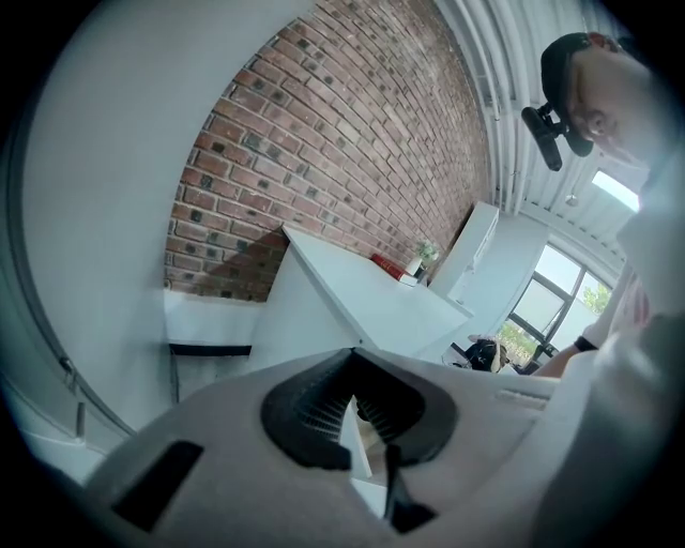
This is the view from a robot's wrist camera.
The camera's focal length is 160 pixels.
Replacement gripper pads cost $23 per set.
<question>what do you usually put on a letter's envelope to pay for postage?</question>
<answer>a stamp</answer>
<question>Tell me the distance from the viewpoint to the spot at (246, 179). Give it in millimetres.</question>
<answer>448 mm</answer>
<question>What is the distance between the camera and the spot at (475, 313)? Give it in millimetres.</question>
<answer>2226 mm</answer>
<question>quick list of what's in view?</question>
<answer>A brick wall, a white counter with a red book-like item and a small potted plant, a window, a person in a dark cap, and the gripper.</answer>
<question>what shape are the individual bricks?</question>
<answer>rectangular</answer>
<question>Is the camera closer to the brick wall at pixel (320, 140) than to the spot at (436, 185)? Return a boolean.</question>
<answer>True</answer>
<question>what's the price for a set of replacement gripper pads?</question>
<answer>A set of replacement gripper pads costs $23.</answer>
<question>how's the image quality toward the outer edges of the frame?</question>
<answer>The edges are heavily distorted by the fisheye lens and the corners fade to black.</answer>
